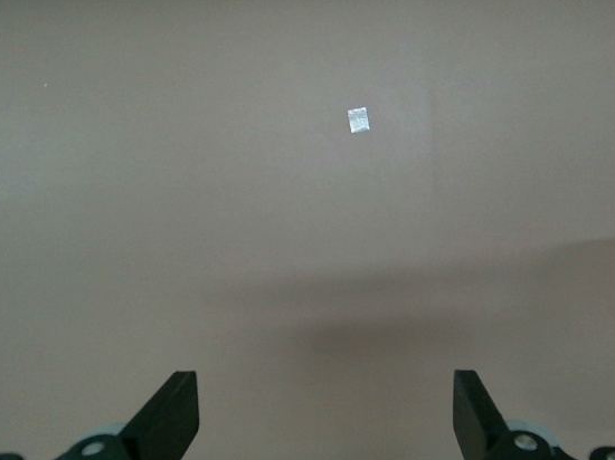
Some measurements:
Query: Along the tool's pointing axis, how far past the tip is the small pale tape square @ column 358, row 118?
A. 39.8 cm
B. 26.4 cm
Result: A. 39.8 cm
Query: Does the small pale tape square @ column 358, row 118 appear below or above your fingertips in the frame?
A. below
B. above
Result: B. above
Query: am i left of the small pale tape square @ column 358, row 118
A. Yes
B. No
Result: A. Yes
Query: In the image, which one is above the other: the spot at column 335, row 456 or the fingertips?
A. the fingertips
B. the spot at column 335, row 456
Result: A. the fingertips
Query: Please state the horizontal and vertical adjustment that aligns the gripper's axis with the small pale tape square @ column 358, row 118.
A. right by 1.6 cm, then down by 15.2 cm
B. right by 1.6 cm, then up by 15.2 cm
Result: B. right by 1.6 cm, then up by 15.2 cm
